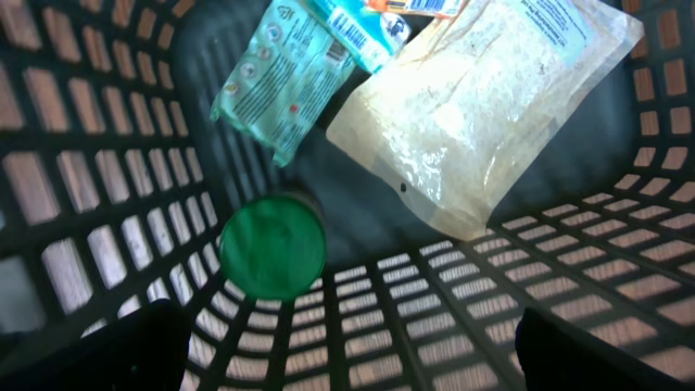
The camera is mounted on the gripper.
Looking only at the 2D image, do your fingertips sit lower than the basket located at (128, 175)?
yes
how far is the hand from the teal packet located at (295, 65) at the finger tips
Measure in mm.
approx. 217 millimeters
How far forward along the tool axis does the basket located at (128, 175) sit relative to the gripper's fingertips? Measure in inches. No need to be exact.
approx. 4 inches
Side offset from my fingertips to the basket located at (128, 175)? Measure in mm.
left 116 millimeters
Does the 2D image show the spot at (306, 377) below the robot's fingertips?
yes
